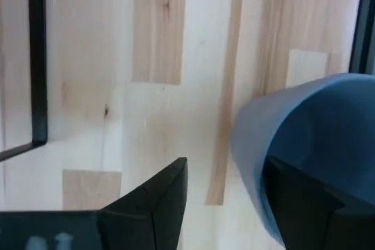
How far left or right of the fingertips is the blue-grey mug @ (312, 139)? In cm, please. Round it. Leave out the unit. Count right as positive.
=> 8
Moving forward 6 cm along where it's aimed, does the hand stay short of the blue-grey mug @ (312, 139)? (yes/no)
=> Yes.
